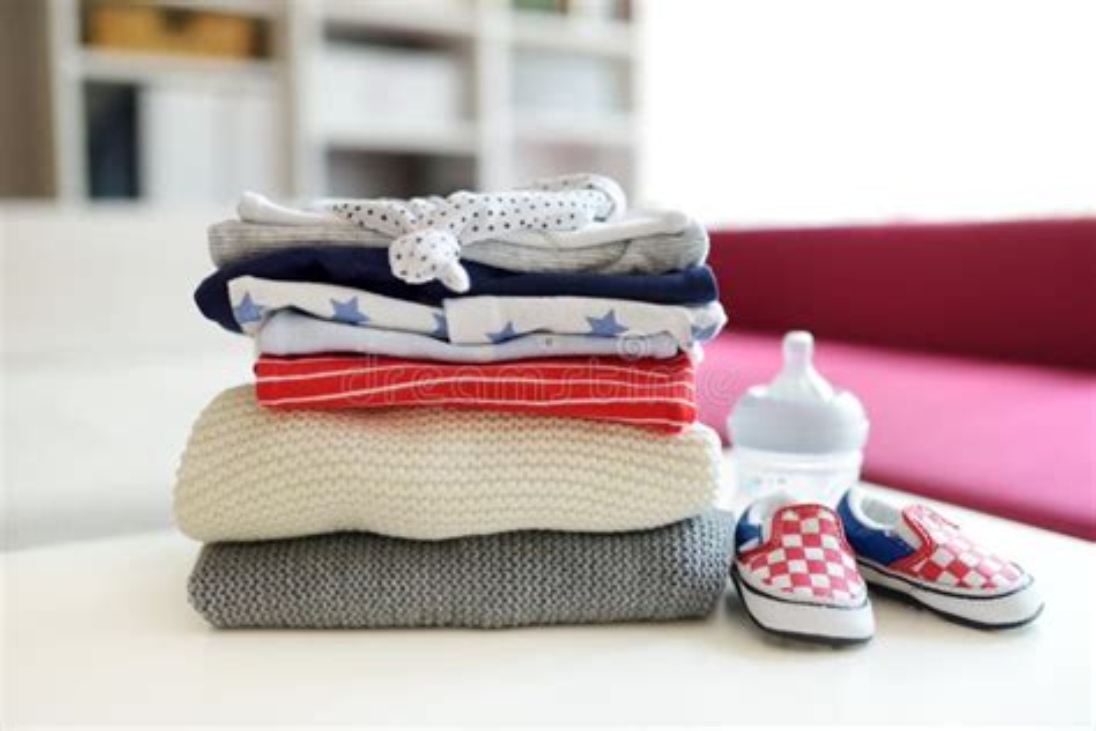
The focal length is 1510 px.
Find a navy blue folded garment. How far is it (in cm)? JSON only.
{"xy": [435, 292], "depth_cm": 68.2}
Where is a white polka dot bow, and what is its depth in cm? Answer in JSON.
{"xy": [479, 220], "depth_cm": 69.0}
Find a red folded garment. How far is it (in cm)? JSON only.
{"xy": [491, 387], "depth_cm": 68.3}
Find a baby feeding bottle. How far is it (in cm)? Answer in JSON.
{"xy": [798, 431], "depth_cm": 81.5}
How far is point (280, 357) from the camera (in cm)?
68.1
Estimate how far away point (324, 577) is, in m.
0.68
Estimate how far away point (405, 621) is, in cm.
68.4
